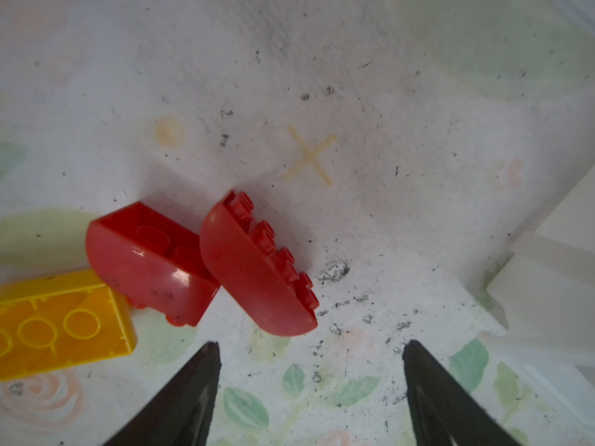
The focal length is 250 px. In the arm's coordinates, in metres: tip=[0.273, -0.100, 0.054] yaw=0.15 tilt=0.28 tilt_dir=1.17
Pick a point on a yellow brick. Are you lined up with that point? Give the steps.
Yellow brick: pixel (42, 324)
Spot straight below the gripper: (310, 333)
Gap right in the picture ≈ -0.107 m
Gap up in the picture ≈ 0.009 m
Picture right, in the arm's axes = (cos(yaw), sin(yaw)) = (cos(0.15), sin(0.15)) = (0.989, 0.149)
Picture up, in the arm's axes = (-sin(yaw), cos(yaw)) = (-0.149, 0.989)
Move = gap right * picture right + gap up * picture up = -0.107 * (0.989, 0.149) + 0.009 * (-0.149, 0.989) = (-0.107, -0.007) m
Goal = tip + move = (0.273, -0.100) + (-0.107, -0.007) = (0.166, -0.107) m
Length of the move = sqrt((-0.107)^2 + (-0.007)^2) = 0.107 m
Lined up (within 0.02 m)? 0.107 >= 0.02, so no
